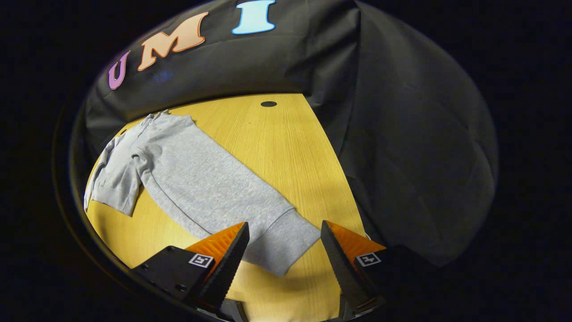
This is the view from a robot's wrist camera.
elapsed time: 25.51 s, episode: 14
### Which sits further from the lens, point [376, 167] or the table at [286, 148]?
point [376, 167]

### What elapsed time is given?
25.51 s

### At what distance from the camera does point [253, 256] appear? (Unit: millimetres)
142 millimetres

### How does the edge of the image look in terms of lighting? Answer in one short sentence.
The edges are very dark, almost black.

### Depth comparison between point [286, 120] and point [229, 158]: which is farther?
point [286, 120]

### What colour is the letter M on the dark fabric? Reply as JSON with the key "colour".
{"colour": "orange"}

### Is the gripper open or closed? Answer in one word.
Open

